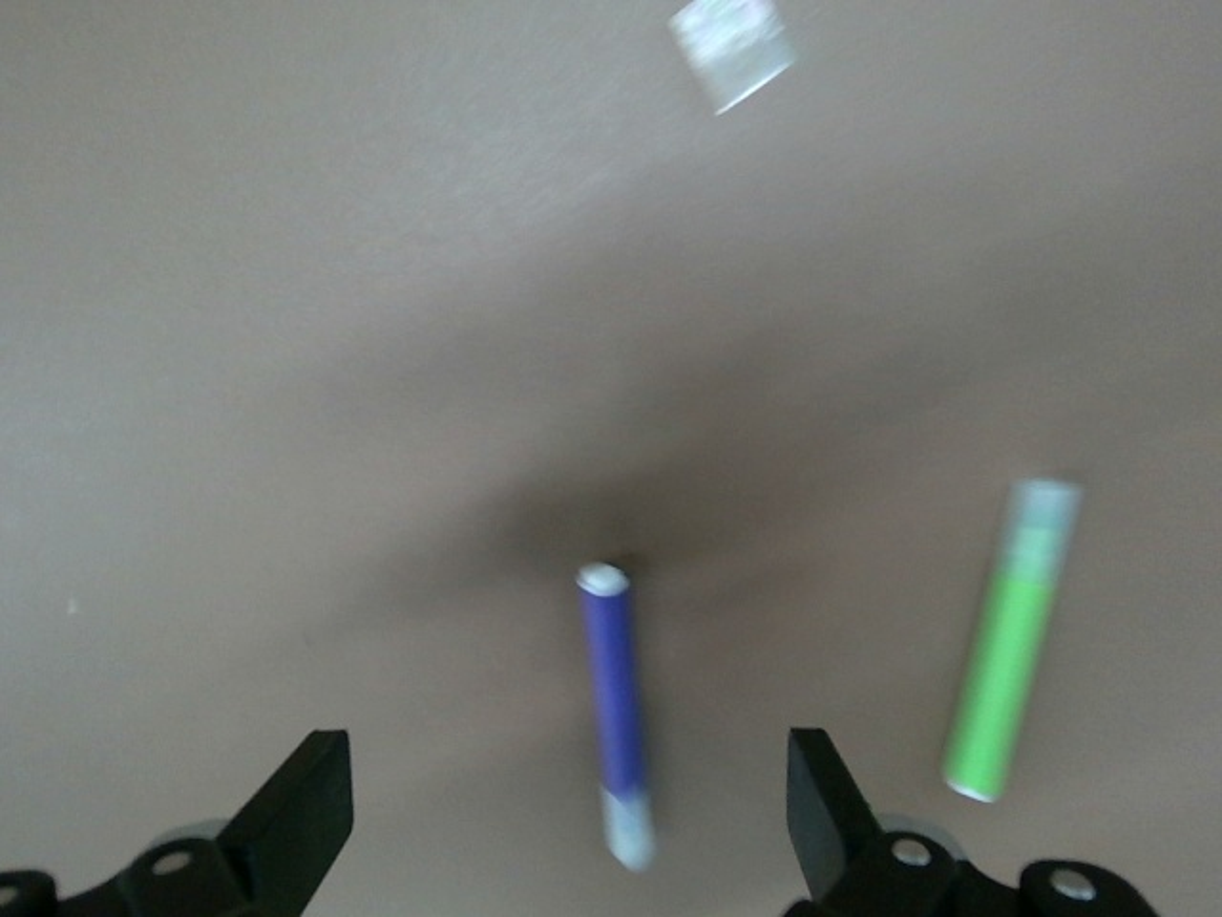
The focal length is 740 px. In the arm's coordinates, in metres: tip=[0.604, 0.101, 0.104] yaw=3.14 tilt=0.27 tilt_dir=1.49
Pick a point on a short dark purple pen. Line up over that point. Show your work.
Short dark purple pen: at (611, 709)
Going straight down, the gripper lands at: (594, 533)
Offset right in the picture ≈ 0.005 m
Offset up in the picture ≈ -0.071 m
Picture right, in the arm's axes = (cos(yaw), sin(yaw)) = (cos(3.14), sin(3.14)) = (-1.000, 0.002)
Picture up, in the arm's axes = (-sin(yaw), cos(yaw)) = (-0.002, -1.000)
Move = offset right × picture right + offset up × picture up = 0.005 × (-1.000, 0.002) + (-0.071) × (-0.002, -1.000) = (-0.005, 0.071) m
Goal = tip + move = (0.604, 0.101) + (-0.005, 0.071) = (0.599, 0.172) m
Distance to move = √((-0.005)² + 0.071²) = 0.071 m
Lined up before the move (within 0.02 m)? 0.071 ≥ 0.02, so no
